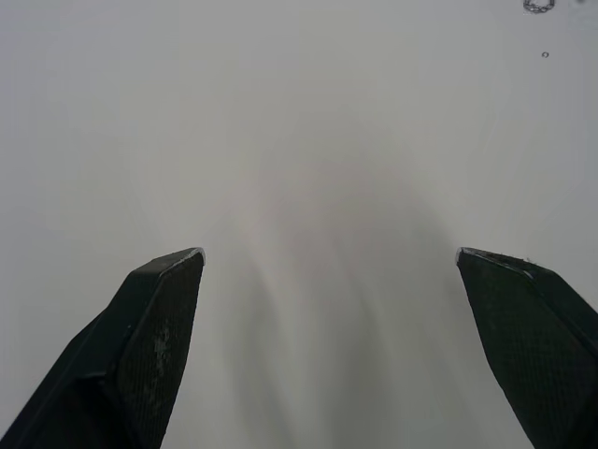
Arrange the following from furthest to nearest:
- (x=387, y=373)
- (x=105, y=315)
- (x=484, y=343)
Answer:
1. (x=387, y=373)
2. (x=484, y=343)
3. (x=105, y=315)

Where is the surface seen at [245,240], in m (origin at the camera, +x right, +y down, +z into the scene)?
(-0.022, 0.007, 0.152)

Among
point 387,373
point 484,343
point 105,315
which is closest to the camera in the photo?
point 105,315

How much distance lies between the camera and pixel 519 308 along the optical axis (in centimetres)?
7.3

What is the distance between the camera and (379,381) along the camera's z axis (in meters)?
0.128

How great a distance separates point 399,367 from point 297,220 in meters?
0.068

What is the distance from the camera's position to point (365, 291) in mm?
140

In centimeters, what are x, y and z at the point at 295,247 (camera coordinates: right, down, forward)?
(-0.1, 1.0, 14.9)

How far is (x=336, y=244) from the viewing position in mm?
148

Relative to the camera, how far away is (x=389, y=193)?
6.00 inches

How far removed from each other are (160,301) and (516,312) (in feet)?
0.230

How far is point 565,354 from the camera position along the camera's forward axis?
60 millimetres

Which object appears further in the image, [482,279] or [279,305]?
[279,305]

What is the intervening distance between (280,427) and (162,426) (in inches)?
2.75

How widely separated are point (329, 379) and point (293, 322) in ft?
0.078

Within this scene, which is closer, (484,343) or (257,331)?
(484,343)

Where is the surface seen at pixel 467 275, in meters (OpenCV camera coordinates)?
(0.044, 0.014, 0.095)

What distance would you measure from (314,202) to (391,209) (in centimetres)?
3.2

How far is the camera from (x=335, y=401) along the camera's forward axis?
0.128 meters

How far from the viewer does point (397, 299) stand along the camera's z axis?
137 mm

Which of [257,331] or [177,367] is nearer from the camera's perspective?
[177,367]

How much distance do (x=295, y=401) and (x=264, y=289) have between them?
1.64 inches

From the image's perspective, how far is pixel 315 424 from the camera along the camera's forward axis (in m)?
0.127
